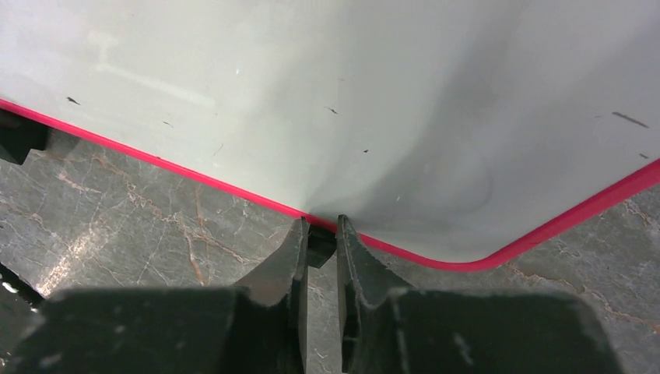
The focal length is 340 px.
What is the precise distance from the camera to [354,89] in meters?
0.101

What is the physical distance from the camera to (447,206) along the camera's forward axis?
5.11 inches

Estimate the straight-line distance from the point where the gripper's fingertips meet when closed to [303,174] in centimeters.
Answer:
2.8

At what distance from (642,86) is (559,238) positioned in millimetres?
118

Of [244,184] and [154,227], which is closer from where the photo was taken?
[244,184]

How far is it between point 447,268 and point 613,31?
11.7 centimetres

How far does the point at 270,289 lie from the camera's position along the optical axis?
0.242 ft

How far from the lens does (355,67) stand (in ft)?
0.315

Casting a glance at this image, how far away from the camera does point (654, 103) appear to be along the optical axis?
0.084m

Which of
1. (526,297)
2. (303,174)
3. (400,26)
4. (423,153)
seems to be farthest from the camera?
(303,174)

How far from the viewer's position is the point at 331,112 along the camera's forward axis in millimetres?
109

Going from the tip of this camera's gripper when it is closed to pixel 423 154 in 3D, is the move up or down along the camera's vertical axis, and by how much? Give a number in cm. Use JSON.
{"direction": "up", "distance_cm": 2.8}

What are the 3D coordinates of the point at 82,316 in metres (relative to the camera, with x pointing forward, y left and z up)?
(0.033, 0.024, -0.013)

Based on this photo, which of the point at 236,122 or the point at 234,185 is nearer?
the point at 236,122

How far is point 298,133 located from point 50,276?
18.5 cm

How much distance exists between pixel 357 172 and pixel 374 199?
0.016m

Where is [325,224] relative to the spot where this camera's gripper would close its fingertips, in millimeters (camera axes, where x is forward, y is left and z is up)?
(9, 0, 0)

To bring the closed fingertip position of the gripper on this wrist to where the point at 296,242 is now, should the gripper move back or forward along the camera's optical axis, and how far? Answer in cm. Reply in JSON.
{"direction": "back", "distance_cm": 3.9}

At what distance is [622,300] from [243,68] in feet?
0.741

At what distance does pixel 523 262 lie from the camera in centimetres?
18.1

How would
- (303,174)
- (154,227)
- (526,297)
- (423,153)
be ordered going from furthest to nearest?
(154,227)
(303,174)
(423,153)
(526,297)

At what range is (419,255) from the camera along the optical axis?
0.538 ft

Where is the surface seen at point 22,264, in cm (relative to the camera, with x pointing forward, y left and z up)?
(19.5, 17.8, -4.5)

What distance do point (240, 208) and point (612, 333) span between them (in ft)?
0.720

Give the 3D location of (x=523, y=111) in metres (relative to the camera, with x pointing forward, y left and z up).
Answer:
(0.094, -0.055, 0.022)

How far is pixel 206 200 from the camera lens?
182mm

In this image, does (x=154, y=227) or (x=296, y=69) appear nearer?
(x=296, y=69)
